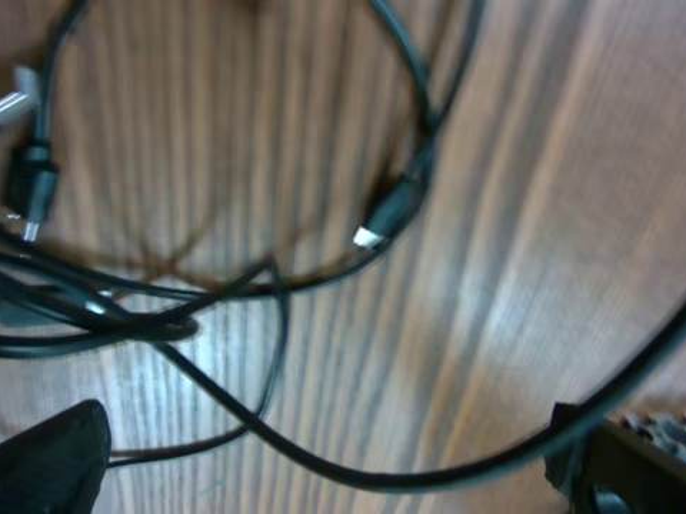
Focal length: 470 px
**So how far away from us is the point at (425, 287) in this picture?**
17 centimetres.

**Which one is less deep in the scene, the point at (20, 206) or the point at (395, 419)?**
The point at (20, 206).

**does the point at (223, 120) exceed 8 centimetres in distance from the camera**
Yes.

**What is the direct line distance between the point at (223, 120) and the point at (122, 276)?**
6 centimetres.

